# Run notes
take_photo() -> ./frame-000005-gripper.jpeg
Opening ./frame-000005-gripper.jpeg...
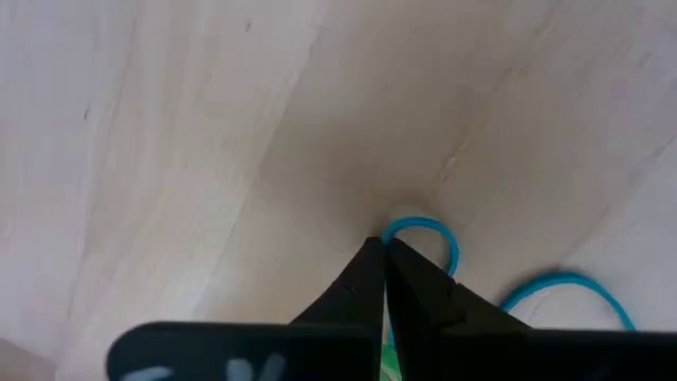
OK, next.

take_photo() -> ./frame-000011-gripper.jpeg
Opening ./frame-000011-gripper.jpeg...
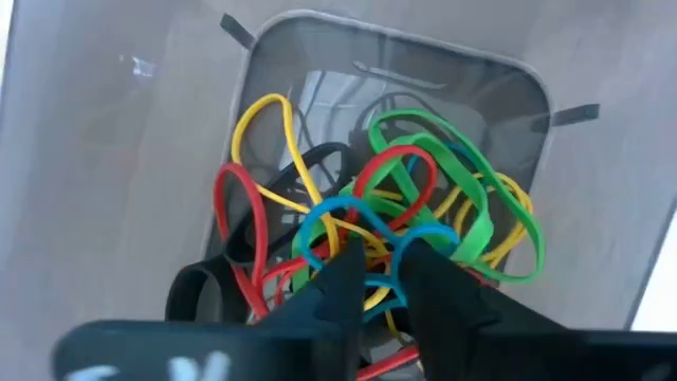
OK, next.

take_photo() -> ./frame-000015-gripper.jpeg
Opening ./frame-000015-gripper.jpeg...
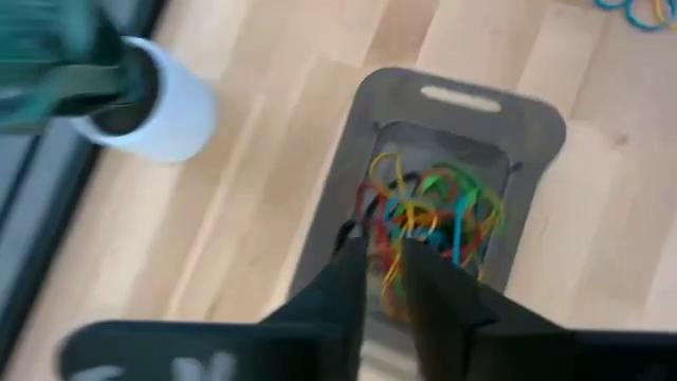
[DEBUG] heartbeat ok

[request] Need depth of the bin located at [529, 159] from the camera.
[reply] 0.261 m.
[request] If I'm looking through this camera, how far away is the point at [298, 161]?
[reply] 0.327 m.
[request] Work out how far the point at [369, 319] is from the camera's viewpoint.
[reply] 0.293 m.
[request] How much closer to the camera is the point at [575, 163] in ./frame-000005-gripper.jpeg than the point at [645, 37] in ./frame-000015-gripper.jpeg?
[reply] 0.192 m.
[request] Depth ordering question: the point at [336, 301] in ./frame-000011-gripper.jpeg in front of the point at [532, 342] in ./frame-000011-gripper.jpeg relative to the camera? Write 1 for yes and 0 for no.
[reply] 0
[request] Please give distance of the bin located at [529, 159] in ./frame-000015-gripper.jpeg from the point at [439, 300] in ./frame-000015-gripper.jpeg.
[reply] 0.232 m.
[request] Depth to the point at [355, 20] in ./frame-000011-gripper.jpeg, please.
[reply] 0.133 m.
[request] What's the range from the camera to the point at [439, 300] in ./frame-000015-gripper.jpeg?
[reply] 0.071 m.
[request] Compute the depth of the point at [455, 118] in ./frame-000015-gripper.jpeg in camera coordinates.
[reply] 0.274 m.
